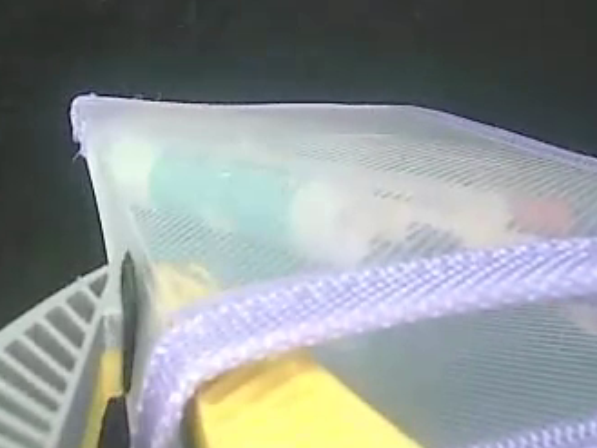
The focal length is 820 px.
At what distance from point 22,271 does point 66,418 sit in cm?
19.6

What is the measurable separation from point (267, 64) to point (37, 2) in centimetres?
8.5

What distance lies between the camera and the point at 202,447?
0.100 meters

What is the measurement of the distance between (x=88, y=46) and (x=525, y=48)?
6.55 inches

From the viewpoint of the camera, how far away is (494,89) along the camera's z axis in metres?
0.322

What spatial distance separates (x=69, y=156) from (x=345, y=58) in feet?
0.353

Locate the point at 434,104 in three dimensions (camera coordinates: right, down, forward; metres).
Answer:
(0.051, -0.045, 0.315)

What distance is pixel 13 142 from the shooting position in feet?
0.913

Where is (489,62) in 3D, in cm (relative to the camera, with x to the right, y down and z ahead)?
(7.3, -6.2, 32.1)

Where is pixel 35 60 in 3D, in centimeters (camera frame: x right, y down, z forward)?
(-9.2, -5.7, 27.9)

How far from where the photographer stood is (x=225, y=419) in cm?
10.1

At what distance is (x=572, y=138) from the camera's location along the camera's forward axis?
0.331 meters

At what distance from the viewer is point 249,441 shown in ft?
0.317

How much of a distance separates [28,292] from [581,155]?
0.215 metres

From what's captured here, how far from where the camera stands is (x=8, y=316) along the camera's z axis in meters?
0.281

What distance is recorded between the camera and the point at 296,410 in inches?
4.02

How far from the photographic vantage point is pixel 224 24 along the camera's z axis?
0.966 feet
